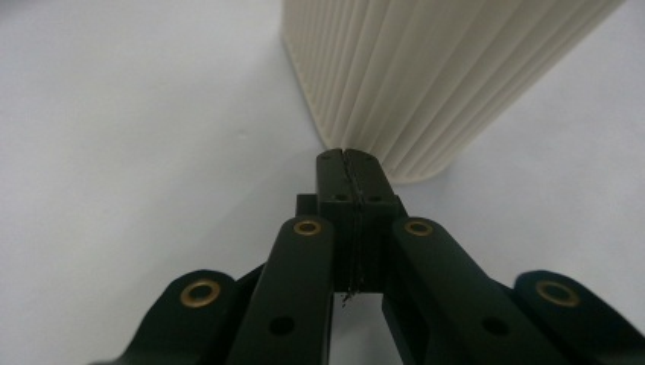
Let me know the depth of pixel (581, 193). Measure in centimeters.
12.3 cm
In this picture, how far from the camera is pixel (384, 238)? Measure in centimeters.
7.7 cm
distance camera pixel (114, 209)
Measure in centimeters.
10.4 cm
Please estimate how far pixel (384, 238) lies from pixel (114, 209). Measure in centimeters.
8.5 cm
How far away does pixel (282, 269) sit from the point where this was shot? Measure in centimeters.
6.1 cm
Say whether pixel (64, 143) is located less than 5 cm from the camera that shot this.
No
